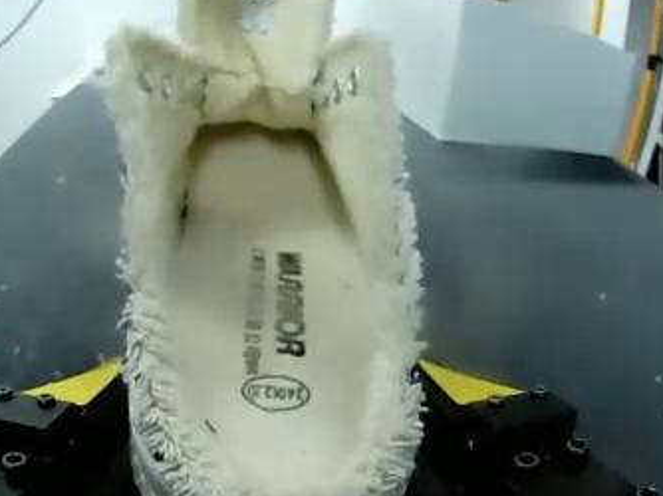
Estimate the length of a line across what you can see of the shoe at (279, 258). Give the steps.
True size ≈ 7.4 cm
Endpoints: (119, 269), (418, 249)
Size in the image = √((418 - 119)² + (269 - 249)²) = 300 px
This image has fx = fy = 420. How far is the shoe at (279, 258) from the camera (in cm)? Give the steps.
Distance from the camera = focal length · true size / size in the image = 420 · 7.4 / 300 = 10.4 cm
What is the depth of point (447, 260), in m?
0.198
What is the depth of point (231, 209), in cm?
16.7
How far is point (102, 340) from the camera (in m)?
0.141
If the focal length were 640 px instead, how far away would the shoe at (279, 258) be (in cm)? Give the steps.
Distance from the camera = focal length · true size / size in the image = 640 · 7.4 / 300 = 15.8 cm
